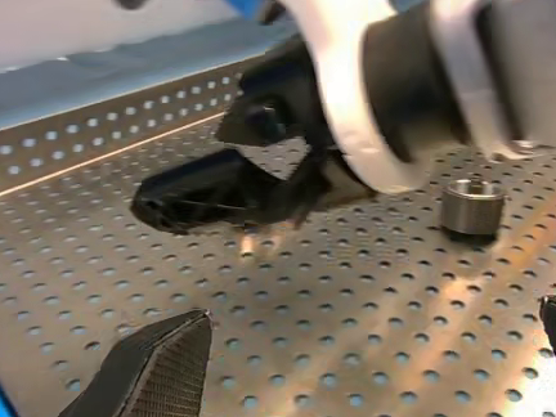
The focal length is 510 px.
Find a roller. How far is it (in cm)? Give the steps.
Position in the image: (471, 207)
Edges: (441, 203), (503, 207)
Apparent size = sqrt((503 - 441)^2 + (207 - 203)^2) = 62 px
Actual size ≈ 3.5 cm
Depth = focal length * actual size / apparent size = 510 * 3.5 / 62 = 28.8 cm
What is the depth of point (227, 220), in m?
0.227
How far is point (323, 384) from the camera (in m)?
0.221
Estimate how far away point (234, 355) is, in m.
0.234
